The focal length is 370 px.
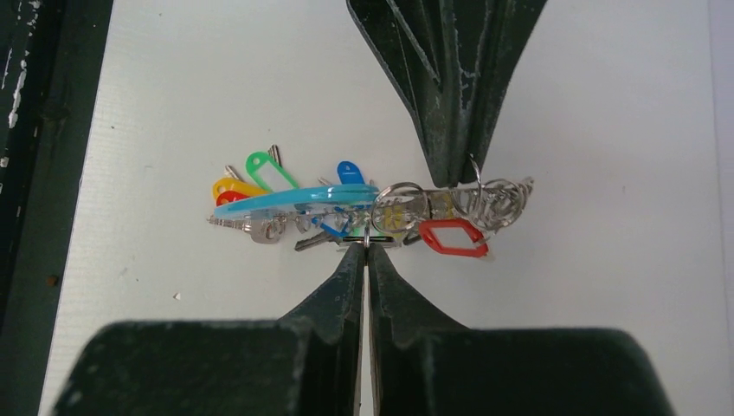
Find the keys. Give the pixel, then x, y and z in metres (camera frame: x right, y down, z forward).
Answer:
[260, 178], at (-0.087, -0.024, 0.294)

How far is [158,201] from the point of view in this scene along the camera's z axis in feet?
0.89

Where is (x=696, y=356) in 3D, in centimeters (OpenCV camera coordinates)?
(39.3, 17.8, 44.4)

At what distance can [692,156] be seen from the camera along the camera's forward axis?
0.48 metres

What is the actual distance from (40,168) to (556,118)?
47.3 cm

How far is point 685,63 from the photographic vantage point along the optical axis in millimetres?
504

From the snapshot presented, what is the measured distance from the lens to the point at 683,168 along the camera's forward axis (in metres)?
0.48

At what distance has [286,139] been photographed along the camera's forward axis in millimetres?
307

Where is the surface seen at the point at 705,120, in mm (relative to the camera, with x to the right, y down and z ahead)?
(459, -121, 504)

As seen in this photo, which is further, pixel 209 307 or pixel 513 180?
pixel 513 180

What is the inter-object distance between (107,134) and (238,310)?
0.518 feet

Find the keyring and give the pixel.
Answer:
(295, 202)

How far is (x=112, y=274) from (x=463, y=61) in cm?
26.8

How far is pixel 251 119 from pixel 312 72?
0.07 m

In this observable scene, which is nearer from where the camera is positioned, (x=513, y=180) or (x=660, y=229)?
(x=513, y=180)

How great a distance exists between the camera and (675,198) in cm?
46.6

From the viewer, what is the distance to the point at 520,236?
37.7 cm

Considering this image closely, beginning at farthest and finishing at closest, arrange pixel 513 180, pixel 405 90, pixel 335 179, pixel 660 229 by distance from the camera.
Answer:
pixel 660 229 > pixel 513 180 > pixel 335 179 > pixel 405 90

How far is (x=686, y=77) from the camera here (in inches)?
19.70
